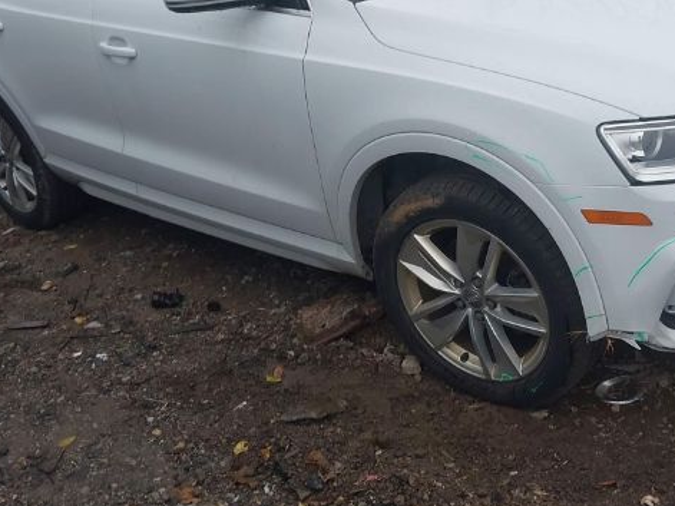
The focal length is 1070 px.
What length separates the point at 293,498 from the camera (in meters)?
3.23

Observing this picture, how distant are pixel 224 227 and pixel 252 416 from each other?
79 cm

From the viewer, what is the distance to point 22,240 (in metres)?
5.49

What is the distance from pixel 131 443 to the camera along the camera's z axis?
3654 millimetres

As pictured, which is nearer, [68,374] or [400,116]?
[400,116]

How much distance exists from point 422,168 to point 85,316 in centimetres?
191

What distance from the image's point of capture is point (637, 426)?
320 centimetres

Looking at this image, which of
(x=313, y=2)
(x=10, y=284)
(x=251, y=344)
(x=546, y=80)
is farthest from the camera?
(x=10, y=284)

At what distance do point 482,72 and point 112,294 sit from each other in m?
2.35

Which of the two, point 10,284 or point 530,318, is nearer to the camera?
point 530,318

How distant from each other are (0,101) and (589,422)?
10.4ft

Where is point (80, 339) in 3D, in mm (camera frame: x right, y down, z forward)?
(-1019, 338, 4410)

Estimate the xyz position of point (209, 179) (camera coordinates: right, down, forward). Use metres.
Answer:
(-0.46, -0.27, 3.93)

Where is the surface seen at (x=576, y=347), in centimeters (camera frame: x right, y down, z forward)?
(68, 27, 303)

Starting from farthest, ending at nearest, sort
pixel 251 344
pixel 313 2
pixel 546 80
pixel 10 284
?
pixel 10 284
pixel 251 344
pixel 313 2
pixel 546 80

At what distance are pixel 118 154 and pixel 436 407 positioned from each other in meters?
1.73

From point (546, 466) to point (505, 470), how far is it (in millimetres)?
121

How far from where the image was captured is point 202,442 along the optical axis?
3.57 metres

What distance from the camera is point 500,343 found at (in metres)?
3.25

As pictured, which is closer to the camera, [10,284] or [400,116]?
[400,116]

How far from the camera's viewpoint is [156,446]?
11.8 feet

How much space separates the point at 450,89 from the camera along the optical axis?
2.96 m

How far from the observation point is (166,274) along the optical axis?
4765 mm
